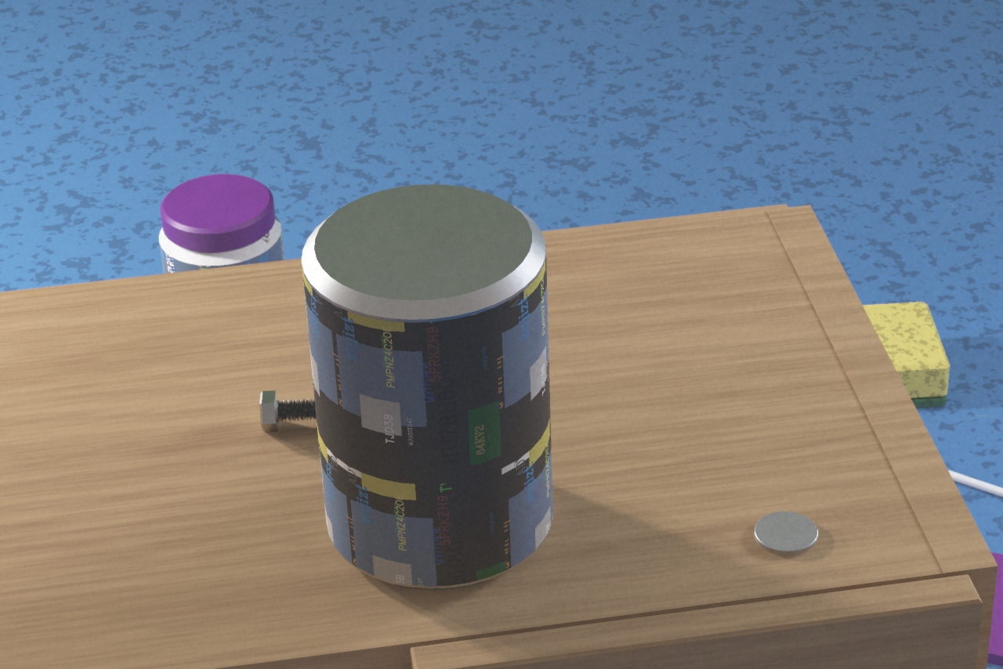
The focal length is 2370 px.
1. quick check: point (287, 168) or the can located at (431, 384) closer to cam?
The can located at (431, 384).
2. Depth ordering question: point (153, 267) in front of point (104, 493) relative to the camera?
No.
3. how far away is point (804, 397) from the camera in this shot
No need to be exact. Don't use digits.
Eighty-three centimetres.
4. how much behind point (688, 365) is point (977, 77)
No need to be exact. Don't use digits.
Seventy-three centimetres.
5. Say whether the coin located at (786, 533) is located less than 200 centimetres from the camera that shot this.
Yes.
